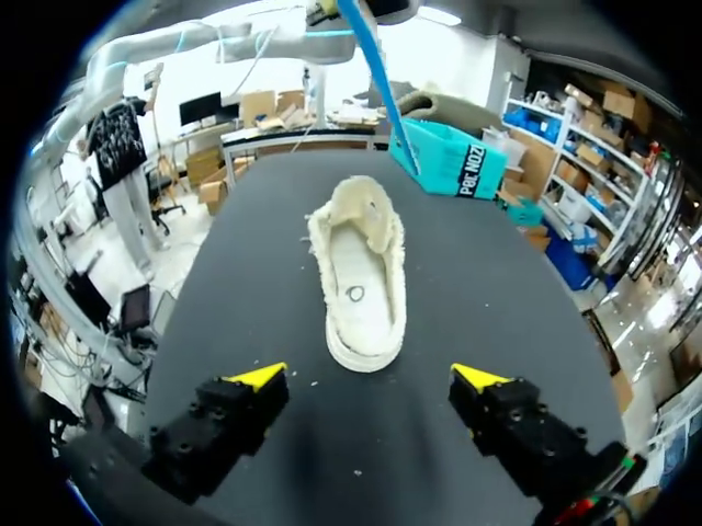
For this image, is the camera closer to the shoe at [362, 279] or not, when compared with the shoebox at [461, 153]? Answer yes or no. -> yes
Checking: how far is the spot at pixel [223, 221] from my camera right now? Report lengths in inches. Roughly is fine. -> about 15 in
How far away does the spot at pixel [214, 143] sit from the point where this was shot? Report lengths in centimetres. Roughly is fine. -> about 223 cm
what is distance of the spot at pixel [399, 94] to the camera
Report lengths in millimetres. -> about 2261 mm
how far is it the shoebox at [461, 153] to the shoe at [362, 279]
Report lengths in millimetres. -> about 408 mm
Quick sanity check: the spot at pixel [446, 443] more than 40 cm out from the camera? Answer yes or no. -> no
